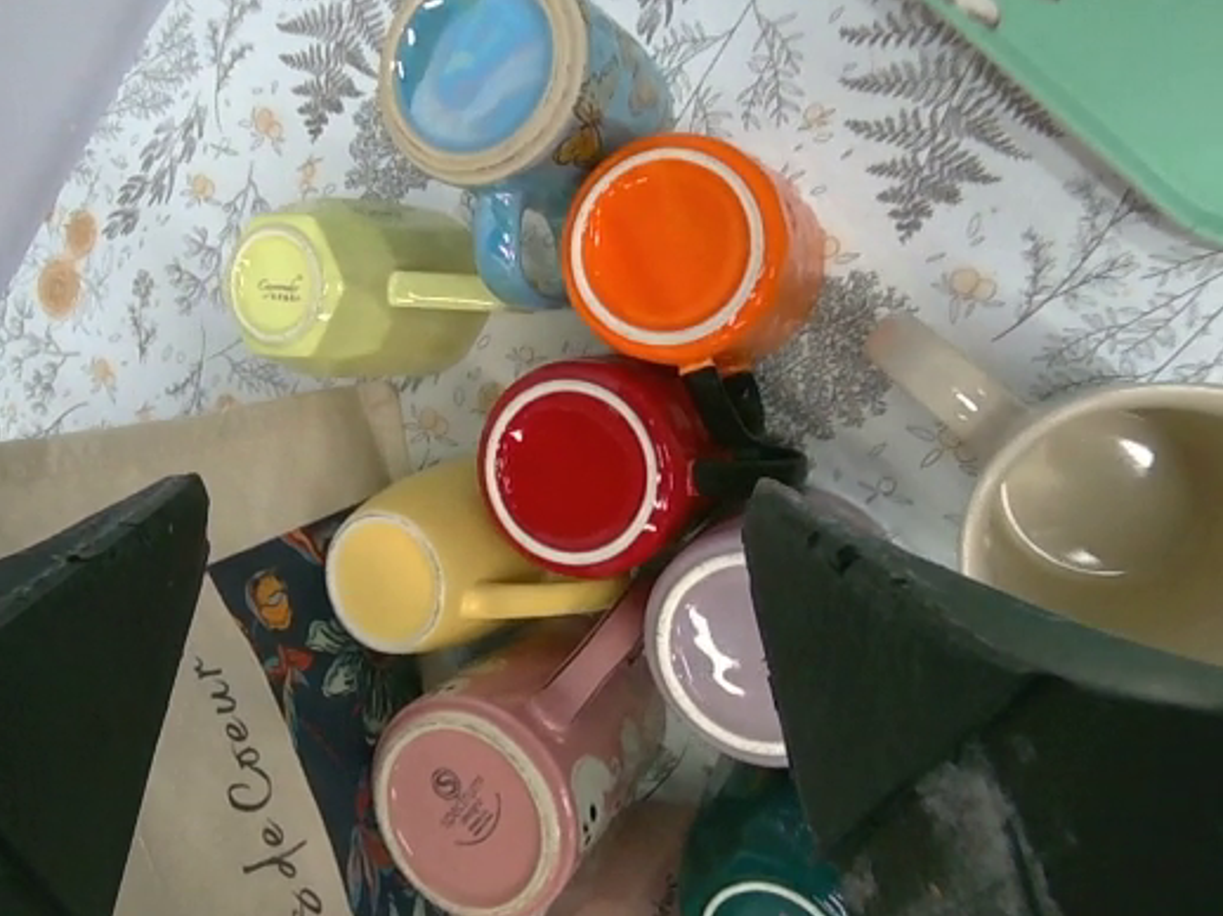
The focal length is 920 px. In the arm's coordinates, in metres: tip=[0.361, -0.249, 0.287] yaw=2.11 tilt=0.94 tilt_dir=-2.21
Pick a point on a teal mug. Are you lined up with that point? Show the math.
Teal mug: pixel (756, 872)
Spot straight below the gripper: (755, 411)
Offset right in the image ~ 0.019 m
Offset up in the image ~ -0.143 m
Image right, in the arm's axes = (cos(yaw), sin(yaw)) = (cos(2.11), sin(2.11)) = (-0.513, 0.858)
Image up, in the arm's axes = (-sin(yaw), cos(yaw)) = (-0.858, -0.513)
Move = offset right * image right + offset up * image up = 0.019 * (-0.513, 0.858) + (-0.143) * (-0.858, -0.513) = (0.113, 0.090) m
New position = tip + move = (0.361, -0.249) + (0.113, 0.090) = (0.474, -0.159) m
Distance to move = sqrt(0.113**2 + 0.090**2) = 0.144 m
Lined up (within 0.02 m)? 0.144 >= 0.02, so no
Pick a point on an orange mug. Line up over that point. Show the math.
Orange mug: pixel (690, 244)
Spot straight below the gripper: (755, 411)
Offset right in the image ~ -0.012 m
Offset up in the image ~ 0.061 m
Image right, in the arm's axes = (cos(yaw), sin(yaw)) = (cos(2.11), sin(2.11)) = (-0.513, 0.858)
Image up, in the arm's axes = (-sin(yaw), cos(yaw)) = (-0.858, -0.513)
Move = offset right * image right + offset up * image up = -0.012 * (-0.513, 0.858) + 0.061 * (-0.858, -0.513) = (-0.046, -0.042) m
New position = tip + move = (0.361, -0.249) + (-0.046, -0.042) = (0.315, -0.291) m
Distance to move = sqrt((-0.046)**2 + (-0.042)**2) = 0.062 m
Lined up already (within 0.02 m)? 0.062 >= 0.02, so no
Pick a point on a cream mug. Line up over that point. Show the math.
Cream mug: pixel (421, 570)
Spot straight below the gripper: (755, 411)
Offset right in the image ~ -0.111 m
Offset up in the image ~ -0.063 m
Image right, in the arm's axes = (cos(yaw), sin(yaw)) = (cos(2.11), sin(2.11)) = (-0.513, 0.858)
Image up, in the arm's axes = (-sin(yaw), cos(yaw)) = (-0.858, -0.513)
Move = offset right * image right + offset up * image up = -0.111 * (-0.513, 0.858) + (-0.063) * (-0.858, -0.513) = (0.111, -0.063) m
New position = tip + move = (0.361, -0.249) + (0.111, -0.063) = (0.472, -0.312) m
Distance to move = sqrt(0.111**2 + (-0.063)**2) = 0.128 m
Lined up already (within 0.02 m)? 0.128 >= 0.02, so no
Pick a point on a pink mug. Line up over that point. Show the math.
Pink mug: pixel (511, 766)
Spot straight below the gripper: (755, 411)
Offset right in the image ~ -0.066 m
Offset up in the image ~ -0.125 m
Image right, in the arm's axes = (cos(yaw), sin(yaw)) = (cos(2.11), sin(2.11)) = (-0.513, 0.858)
Image up, in the arm's axes = (-sin(yaw), cos(yaw)) = (-0.858, -0.513)
Move = offset right * image right + offset up * image up = -0.066 * (-0.513, 0.858) + (-0.125) * (-0.858, -0.513) = (0.141, 0.007) m
New position = tip + move = (0.361, -0.249) + (0.141, 0.007) = (0.502, -0.242) m
Distance to move = sqrt(0.141**2 + 0.007**2) = 0.141 m
Lined up already (within 0.02 m)? 0.141 >= 0.02, so no
